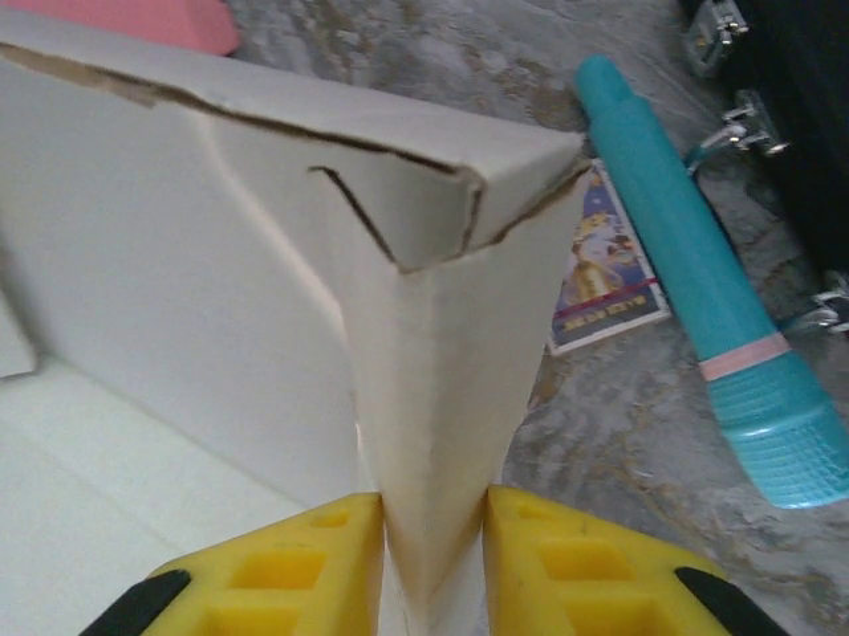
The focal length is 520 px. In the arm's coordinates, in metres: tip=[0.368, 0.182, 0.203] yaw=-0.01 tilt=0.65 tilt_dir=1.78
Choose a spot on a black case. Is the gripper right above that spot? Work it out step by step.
Black case: pixel (791, 56)
Where the gripper would land: (487, 449)
Offset right in the image: about 0.135 m
Offset up in the image: about 0.163 m
Image right, in the arm's axes = (cos(yaw), sin(yaw)) = (cos(-0.01), sin(-0.01)) = (1.000, -0.010)
Image up, in the arm's axes = (-sin(yaw), cos(yaw)) = (0.010, 1.000)
Move = offset right * image right + offset up * image up = 0.135 * (1.000, -0.010) + 0.163 * (0.010, 1.000) = (0.137, 0.162) m
Target = tip + move = (0.368, 0.182) + (0.137, 0.162) = (0.505, 0.344) m
Length of the move = sqrt(0.137^2 + 0.162^2) = 0.212 m
Lined up (within 0.02 m)? 0.212 >= 0.02, so no
